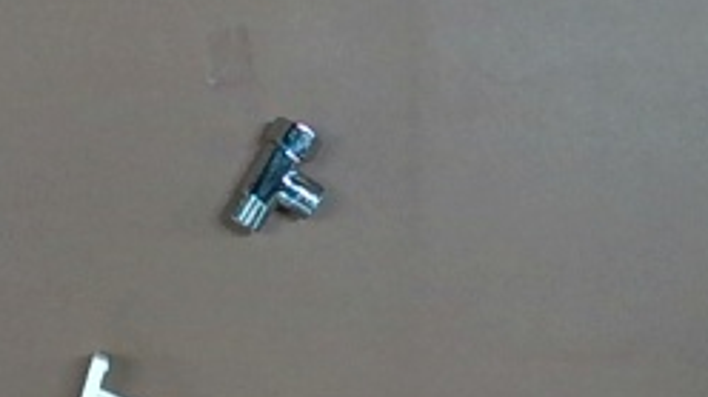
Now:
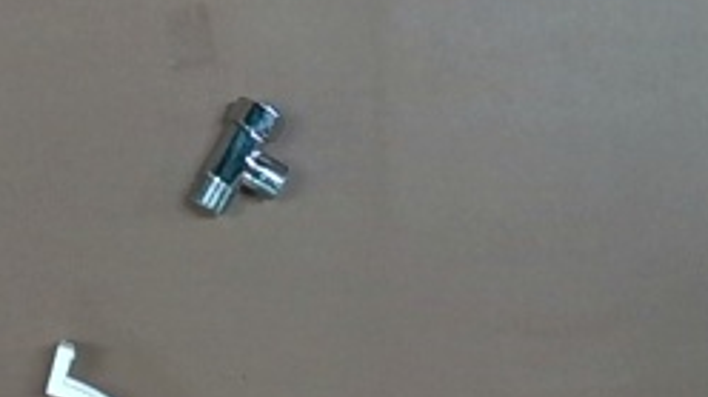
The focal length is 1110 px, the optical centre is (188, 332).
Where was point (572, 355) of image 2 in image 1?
[599, 380]
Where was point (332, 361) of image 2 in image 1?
[362, 379]
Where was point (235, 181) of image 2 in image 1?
[271, 199]
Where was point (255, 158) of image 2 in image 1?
[291, 177]
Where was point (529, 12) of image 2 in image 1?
[563, 41]
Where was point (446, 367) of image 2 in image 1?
[474, 388]
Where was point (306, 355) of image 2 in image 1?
[336, 373]
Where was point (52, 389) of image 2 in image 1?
out of view
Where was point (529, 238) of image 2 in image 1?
[559, 263]
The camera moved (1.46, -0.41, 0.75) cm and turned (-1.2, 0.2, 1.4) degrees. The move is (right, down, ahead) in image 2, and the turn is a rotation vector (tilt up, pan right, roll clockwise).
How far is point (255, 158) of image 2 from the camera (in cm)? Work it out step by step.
Same point in image 1: (291, 177)
Lens distortion: small
With the camera's turn undone = (291, 177) rotated by (1.2, -0.2, -1.4) degrees = (283, 151)
Disparity in x = 283 − 255 = 28 px
Pixels from centre = 283 − 188 = 95 px
Depth = (focal length × move right − pixels from centre × move ahead) / disparity = (1110 × 1.46 − 95 × 0.75) / 28 = (1620.6 − 71.25) / 28 = 1549.35 / 28 = 55.3 cm
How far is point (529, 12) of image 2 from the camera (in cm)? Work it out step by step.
Same point in image 1: (563, 41)
Lens distortion: small
With the camera's turn undone = (563, 41) rotated by (1.2, -0.2, -1.4) degrees = (553, 7)
Disparity in x = 553 − 529 = 24 px
Pixels from centre = 553 − 188 = 365 px
Depth = (focal length × move right − pixels from centre × move ahead) / disparity = (1110 × 1.46 − 365 × 0.75) / 24 = (1620.6 − 273.75) / 24 = 1346.85 / 24 = 56.1 cm
